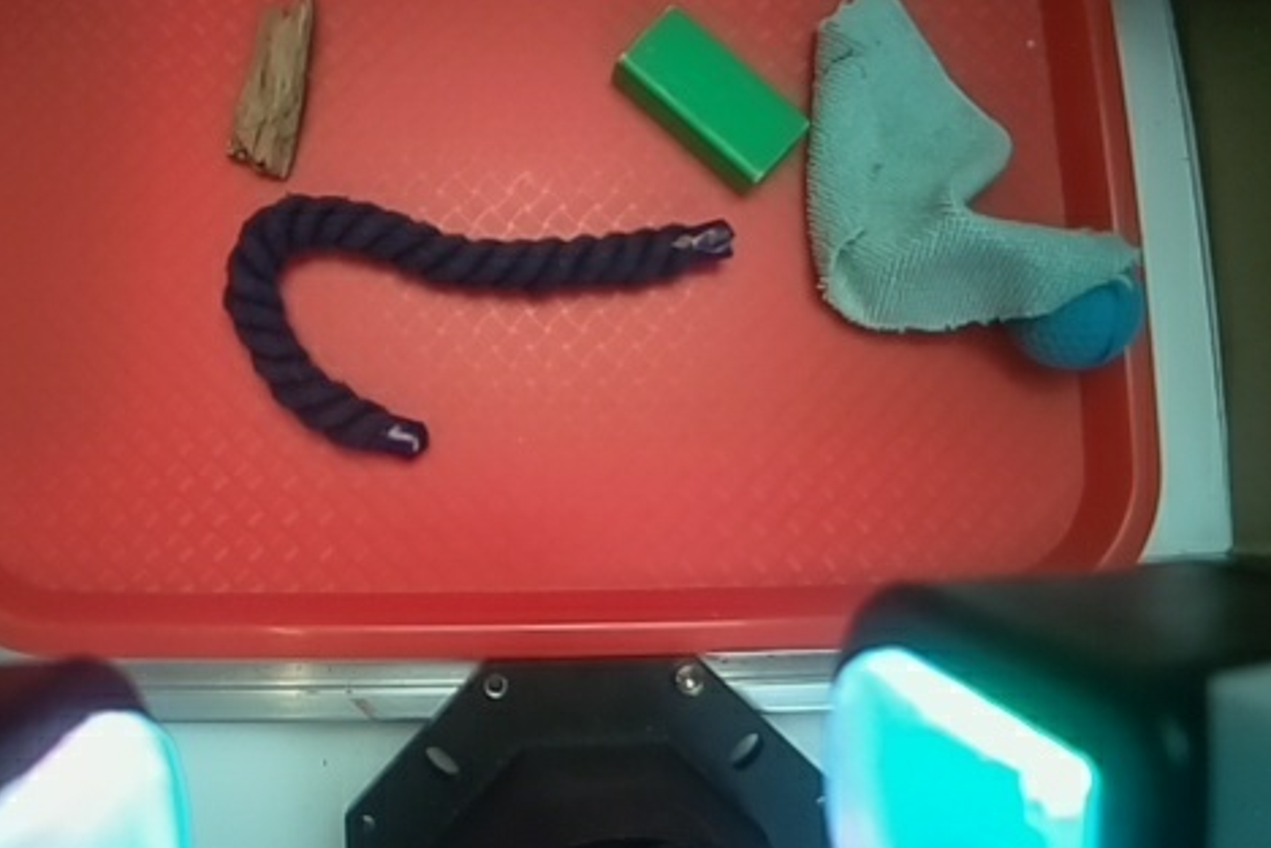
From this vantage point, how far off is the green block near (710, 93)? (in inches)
Around 11.2 inches.
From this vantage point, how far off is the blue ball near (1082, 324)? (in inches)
Around 10.1 inches.
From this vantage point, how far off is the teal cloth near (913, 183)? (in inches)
Around 11.1 inches.
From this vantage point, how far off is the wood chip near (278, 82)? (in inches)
Around 11.1 inches.
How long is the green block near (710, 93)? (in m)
Maybe 0.059 meters.
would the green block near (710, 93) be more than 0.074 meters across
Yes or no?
no
